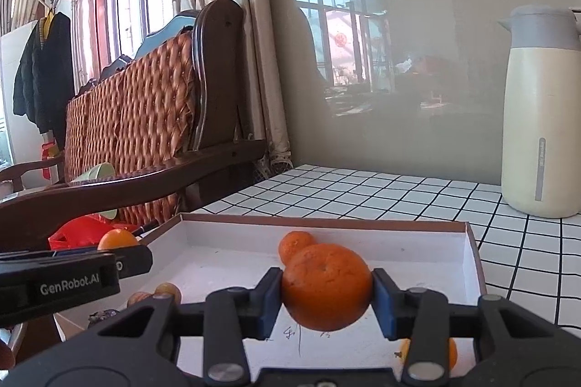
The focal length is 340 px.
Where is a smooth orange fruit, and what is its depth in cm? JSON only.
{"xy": [326, 279], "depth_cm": 12.3}
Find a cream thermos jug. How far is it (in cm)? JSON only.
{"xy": [549, 111], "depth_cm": 33.5}
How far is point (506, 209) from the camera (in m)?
0.418
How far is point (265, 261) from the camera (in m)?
0.357
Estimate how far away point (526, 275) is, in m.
0.278
